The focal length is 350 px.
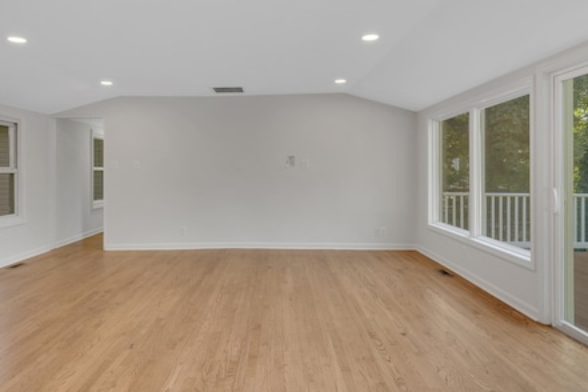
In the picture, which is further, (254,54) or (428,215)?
(428,215)

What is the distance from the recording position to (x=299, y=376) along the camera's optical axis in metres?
2.19

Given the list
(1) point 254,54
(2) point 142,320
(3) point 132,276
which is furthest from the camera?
(3) point 132,276

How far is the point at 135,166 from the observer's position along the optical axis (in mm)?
5343

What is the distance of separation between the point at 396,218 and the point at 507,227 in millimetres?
1765

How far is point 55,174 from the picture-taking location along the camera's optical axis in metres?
5.31

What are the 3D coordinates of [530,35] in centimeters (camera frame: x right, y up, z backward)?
(169, 117, -258)

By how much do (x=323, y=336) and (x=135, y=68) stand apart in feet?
11.0

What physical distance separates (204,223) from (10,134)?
9.93 ft

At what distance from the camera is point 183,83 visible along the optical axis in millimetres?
4495

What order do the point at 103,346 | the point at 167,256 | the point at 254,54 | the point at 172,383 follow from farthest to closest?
the point at 167,256 → the point at 254,54 → the point at 103,346 → the point at 172,383

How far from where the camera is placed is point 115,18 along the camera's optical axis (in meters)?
2.45

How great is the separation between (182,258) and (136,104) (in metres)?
2.51

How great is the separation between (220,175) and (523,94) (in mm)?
3991

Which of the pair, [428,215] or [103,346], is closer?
[103,346]

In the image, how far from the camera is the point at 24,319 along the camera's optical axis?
9.42 ft

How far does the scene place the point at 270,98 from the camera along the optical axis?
18.0 ft

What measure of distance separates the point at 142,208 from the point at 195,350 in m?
3.52

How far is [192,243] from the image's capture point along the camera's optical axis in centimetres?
553

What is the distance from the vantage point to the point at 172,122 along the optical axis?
17.6 feet

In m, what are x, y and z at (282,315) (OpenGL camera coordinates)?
(-0.12, -1.01, -3.10)

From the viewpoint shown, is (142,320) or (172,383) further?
(142,320)

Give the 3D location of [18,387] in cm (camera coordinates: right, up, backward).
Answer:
(-159, -109, -198)
